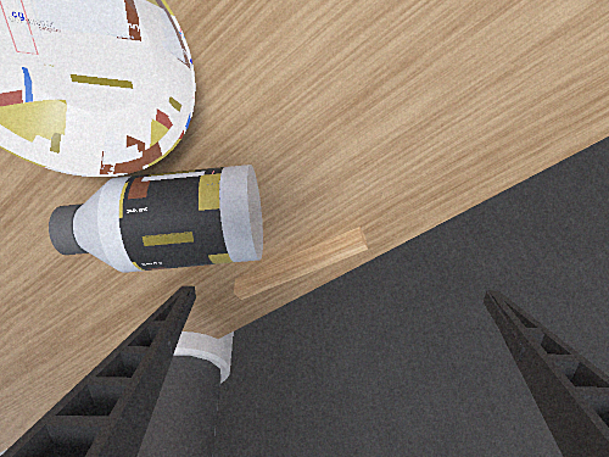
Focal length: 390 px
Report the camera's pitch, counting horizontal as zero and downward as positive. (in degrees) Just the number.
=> 45
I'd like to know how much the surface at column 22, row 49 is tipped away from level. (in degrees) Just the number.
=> 0
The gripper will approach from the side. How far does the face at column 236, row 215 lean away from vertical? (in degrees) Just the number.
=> 50
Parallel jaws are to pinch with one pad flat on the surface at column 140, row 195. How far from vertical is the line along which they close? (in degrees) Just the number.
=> 74
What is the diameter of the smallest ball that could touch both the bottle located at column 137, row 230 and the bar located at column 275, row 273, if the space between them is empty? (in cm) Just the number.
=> 5
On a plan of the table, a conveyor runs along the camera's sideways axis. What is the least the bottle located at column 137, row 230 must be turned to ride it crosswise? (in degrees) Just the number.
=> 89
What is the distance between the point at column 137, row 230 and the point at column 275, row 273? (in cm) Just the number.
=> 12
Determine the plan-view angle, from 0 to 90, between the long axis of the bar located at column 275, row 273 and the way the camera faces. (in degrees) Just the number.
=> 64
